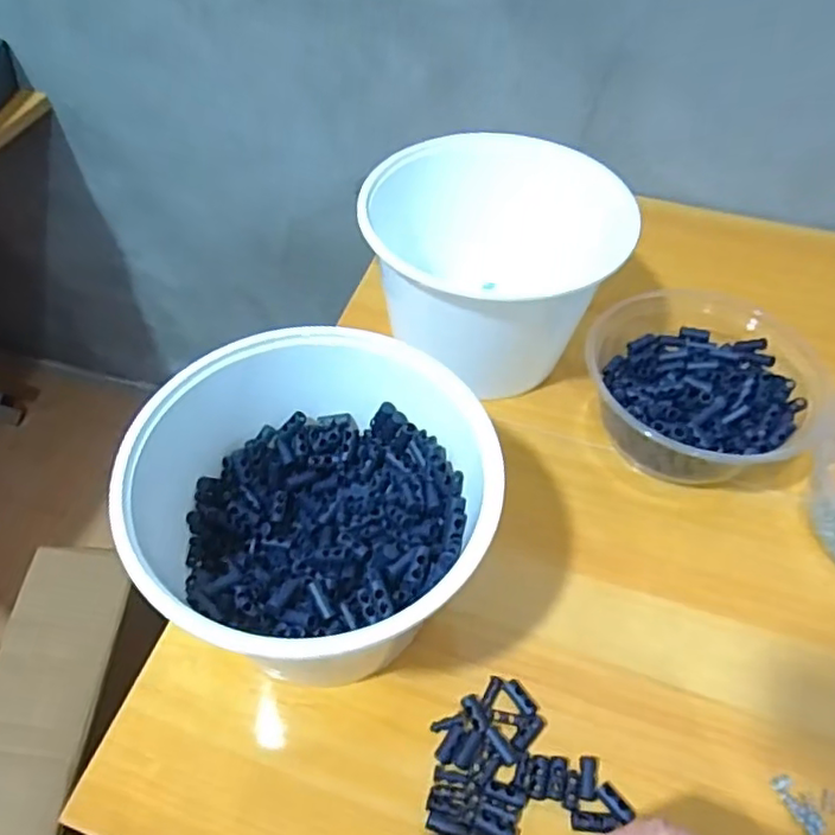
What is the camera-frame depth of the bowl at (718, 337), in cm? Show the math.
Edge pixels: (589, 374), (822, 374)
Actual span across the line of sight ≈ 15.0 cm
Span in the image = 822 - 589 = 233 px
Focal length ≈ 680 px
Depth = focal length · actual span / span in the image = 680 · 15.0 / 233 = 43.8 cm
